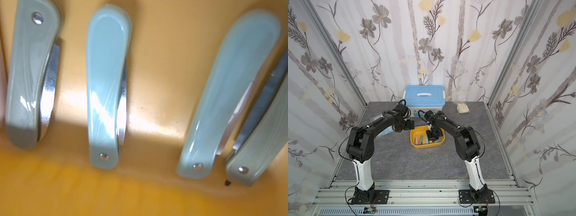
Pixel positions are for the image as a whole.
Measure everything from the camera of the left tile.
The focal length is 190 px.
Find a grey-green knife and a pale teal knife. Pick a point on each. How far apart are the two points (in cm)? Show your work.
Grey-green knife: pixel (29, 75), depth ~ 11.3 cm
Pale teal knife: pixel (106, 86), depth ~ 10.6 cm
Gap in the image plane ~ 4.8 cm
Depth gap = 11.3 - 10.6 = 0.7 cm
Distance = sqrt(gap in the image plane**2 + depth gap**2) = sqrt(4.8**2 + 0.7**2) = 4.9 cm
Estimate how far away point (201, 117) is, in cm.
10.9
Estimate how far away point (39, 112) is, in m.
0.125
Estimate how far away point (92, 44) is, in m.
0.097
